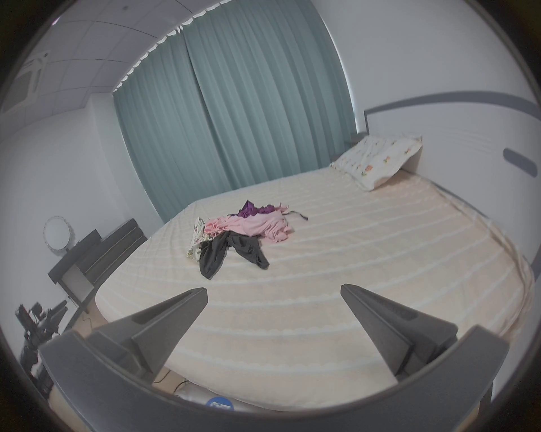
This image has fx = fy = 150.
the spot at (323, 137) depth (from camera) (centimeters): 143.4
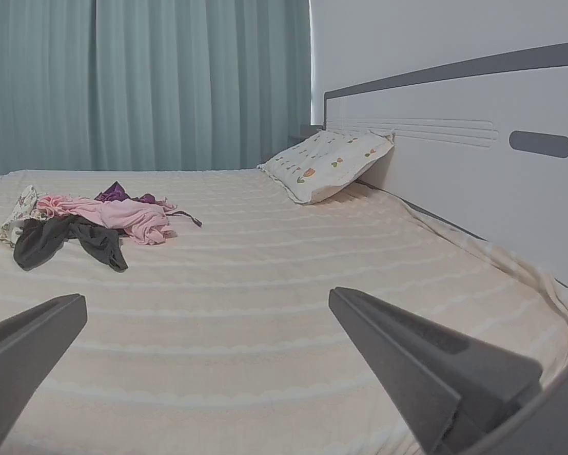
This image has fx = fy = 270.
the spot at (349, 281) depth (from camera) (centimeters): 53.2
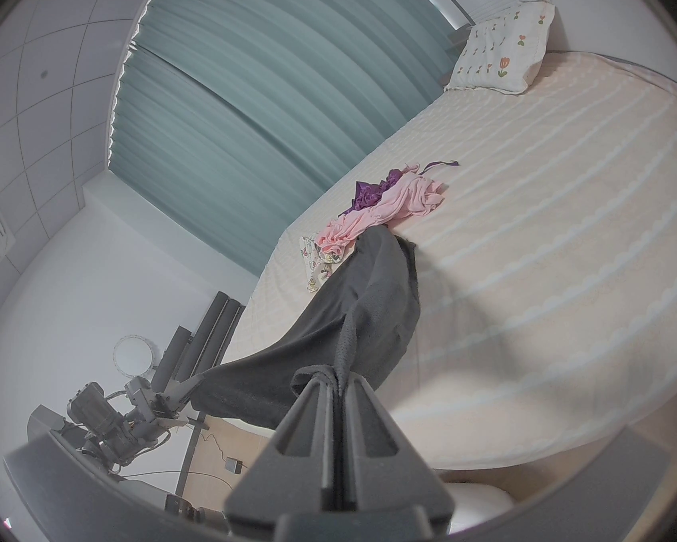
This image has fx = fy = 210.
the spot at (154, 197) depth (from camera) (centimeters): 197.0
